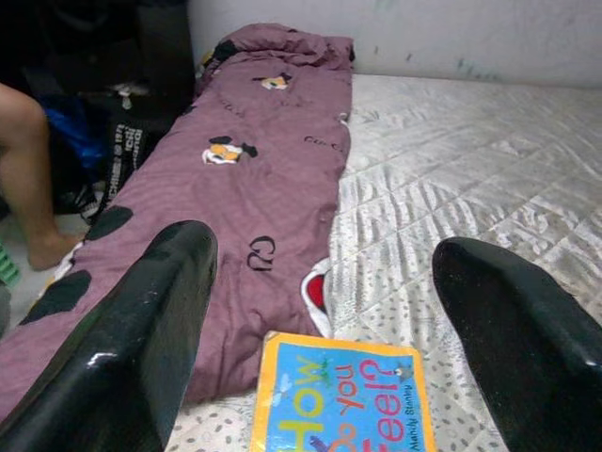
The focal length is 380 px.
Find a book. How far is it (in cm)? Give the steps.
Location: (340, 395)
Opposite edges: (258, 392), (425, 392)
Apparent span = 425 − 258 = 167 px
True span ≈ 18.2 cm
Distance from the camera = focal length × true span / apparent span = 380 × 18.2 / 167 = 41.4 cm
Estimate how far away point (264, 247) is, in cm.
56.3
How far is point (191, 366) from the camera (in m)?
0.086
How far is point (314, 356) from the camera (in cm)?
43.4
